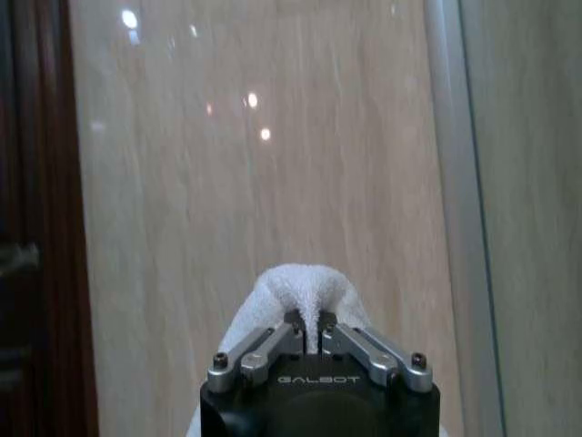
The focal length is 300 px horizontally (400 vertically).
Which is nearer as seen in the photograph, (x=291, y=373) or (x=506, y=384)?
(x=291, y=373)

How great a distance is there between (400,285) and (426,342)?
6.2 cm

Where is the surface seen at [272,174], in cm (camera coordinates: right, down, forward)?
(-2.5, -4.6, 39.3)

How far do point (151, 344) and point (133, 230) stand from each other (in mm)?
117

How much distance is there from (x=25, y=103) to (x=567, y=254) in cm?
83.0

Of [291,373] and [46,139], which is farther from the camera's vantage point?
[46,139]

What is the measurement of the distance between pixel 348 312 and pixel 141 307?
31.1 cm

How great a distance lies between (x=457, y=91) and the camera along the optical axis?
35.0cm

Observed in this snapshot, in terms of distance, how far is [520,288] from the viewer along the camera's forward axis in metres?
0.35

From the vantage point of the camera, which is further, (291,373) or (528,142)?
(528,142)

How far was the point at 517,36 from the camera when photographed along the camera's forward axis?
0.36 metres

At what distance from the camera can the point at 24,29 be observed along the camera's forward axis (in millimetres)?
523

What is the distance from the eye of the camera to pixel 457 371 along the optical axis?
35.8 cm

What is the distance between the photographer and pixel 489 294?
1.156ft

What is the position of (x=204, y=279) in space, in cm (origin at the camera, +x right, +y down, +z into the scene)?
(-11.6, 5.8, 39.3)

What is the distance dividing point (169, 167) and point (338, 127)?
231 mm

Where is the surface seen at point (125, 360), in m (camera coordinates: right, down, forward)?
(-0.223, 0.141, 0.396)

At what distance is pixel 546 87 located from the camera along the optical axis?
13.90 inches

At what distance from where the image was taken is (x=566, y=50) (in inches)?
13.99

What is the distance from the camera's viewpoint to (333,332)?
0.563 feet

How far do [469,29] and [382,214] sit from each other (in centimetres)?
19.6
